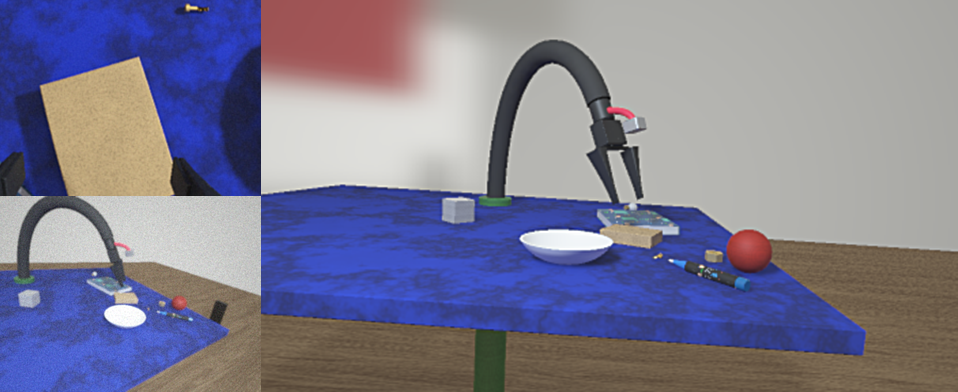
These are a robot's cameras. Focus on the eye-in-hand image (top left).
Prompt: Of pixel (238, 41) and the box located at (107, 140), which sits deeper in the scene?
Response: pixel (238, 41)

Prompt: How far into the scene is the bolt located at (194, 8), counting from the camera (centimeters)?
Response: approximately 21.7 cm

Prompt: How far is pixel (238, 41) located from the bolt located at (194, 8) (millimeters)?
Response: approximately 48 mm

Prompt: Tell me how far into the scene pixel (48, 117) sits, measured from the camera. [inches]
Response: approximately 7.2 in

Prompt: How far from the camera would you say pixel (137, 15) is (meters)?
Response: approximately 0.220 m

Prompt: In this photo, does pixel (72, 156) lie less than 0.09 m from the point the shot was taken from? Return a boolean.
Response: false

